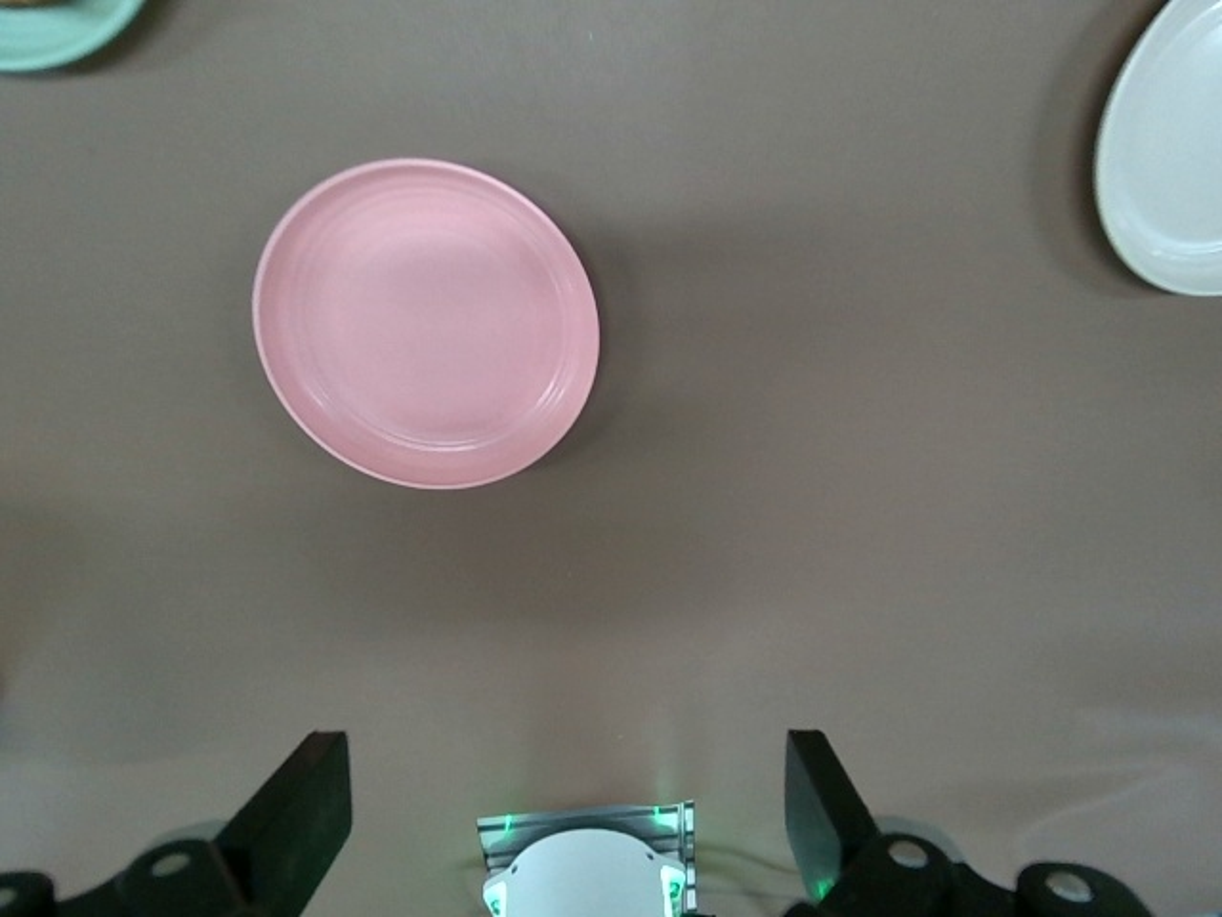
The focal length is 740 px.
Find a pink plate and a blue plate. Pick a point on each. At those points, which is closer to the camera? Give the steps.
Pink plate: at (426, 319), depth ≈ 45.0 cm
Blue plate: at (41, 37), depth ≈ 36.4 cm
Depths: 36.4 < 45.0
Closer to the camera: blue plate
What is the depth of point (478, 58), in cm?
39.2
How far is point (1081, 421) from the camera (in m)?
0.515
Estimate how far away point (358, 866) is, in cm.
66.8
